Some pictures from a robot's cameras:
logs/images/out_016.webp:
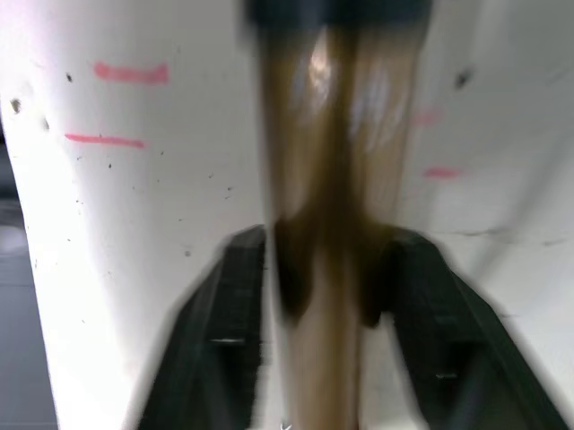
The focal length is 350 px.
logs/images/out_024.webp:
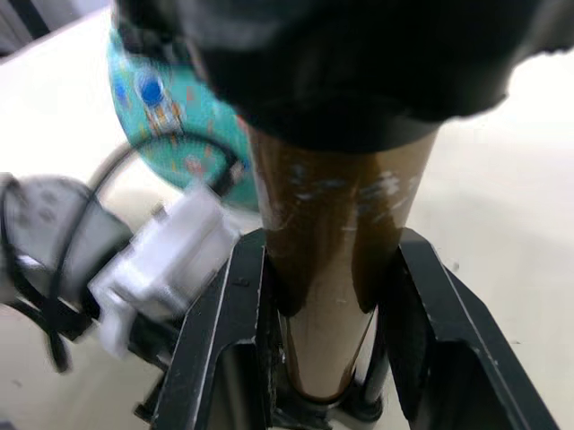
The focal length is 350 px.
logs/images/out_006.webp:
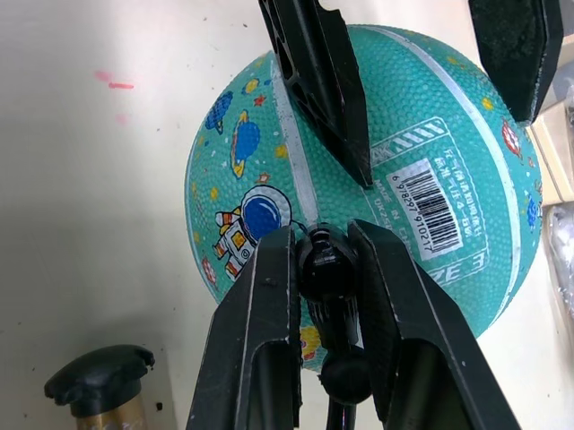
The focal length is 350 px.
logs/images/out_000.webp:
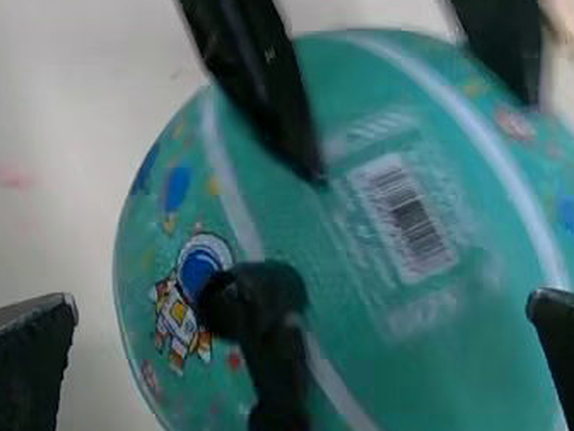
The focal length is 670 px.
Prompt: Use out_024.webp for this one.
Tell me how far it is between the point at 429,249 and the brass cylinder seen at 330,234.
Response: 2.5 centimeters

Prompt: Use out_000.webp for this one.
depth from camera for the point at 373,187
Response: 15.1 centimeters

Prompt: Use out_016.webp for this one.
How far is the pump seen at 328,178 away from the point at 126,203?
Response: 7.3 centimeters

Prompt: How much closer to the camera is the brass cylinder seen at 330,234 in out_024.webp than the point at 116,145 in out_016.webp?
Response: 4.8 centimeters

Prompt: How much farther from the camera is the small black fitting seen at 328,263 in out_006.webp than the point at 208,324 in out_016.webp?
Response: 2.2 centimeters

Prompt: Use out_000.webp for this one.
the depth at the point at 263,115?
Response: 15.1 centimeters

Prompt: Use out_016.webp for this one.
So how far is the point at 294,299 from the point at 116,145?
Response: 7.1 centimeters

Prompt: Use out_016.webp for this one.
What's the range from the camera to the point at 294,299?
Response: 8.4 centimeters

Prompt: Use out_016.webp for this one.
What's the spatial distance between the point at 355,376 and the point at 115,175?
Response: 9.5 centimeters

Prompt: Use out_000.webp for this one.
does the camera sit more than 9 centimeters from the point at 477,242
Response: yes

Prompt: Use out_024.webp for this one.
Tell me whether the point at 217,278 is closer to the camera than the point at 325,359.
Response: yes

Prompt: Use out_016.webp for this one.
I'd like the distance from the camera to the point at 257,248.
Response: 7.1 centimeters

